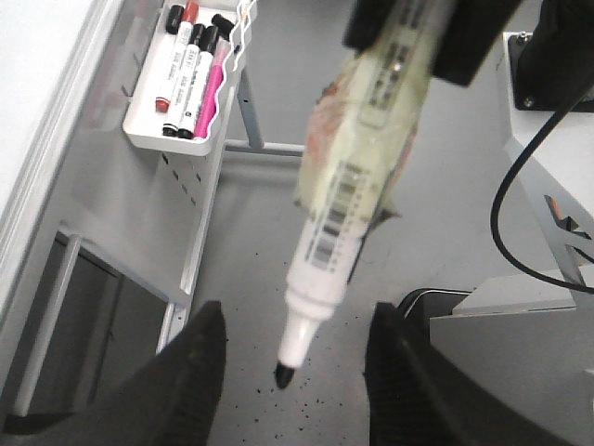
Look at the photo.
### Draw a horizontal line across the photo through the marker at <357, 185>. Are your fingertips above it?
No.

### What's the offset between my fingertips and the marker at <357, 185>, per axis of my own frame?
To land the fingertips on the marker at <357, 185>, translate the gripper 1.3 cm right, 4.1 cm up and 0.4 cm back.

